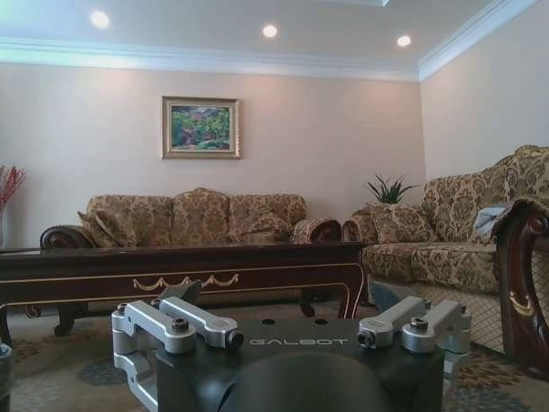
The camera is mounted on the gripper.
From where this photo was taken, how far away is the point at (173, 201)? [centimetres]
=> Looks like 327.8 cm.
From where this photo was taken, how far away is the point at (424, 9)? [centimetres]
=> Looks like 313.7 cm.
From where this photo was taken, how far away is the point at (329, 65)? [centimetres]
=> Looks like 392.8 cm.
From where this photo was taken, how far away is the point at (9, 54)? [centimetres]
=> Looks like 328.8 cm.
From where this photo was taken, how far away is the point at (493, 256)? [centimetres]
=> Looks like 143.6 cm.
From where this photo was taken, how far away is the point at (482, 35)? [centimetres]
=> Looks like 327.7 cm.
